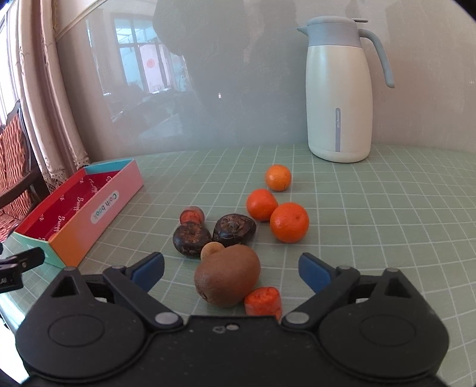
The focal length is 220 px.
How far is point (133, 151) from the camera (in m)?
0.648
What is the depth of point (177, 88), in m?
0.500
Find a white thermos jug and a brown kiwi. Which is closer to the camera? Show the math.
White thermos jug: at (339, 98), depth ≈ 30.6 cm
Brown kiwi: at (227, 275), depth ≈ 17.3 cm
Depths: 17.3 < 30.6
Closer to the camera: brown kiwi
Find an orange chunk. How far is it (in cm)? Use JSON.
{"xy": [263, 302], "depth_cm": 16.1}
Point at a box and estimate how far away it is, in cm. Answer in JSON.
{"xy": [77, 214], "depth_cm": 25.3}
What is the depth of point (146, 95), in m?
0.529
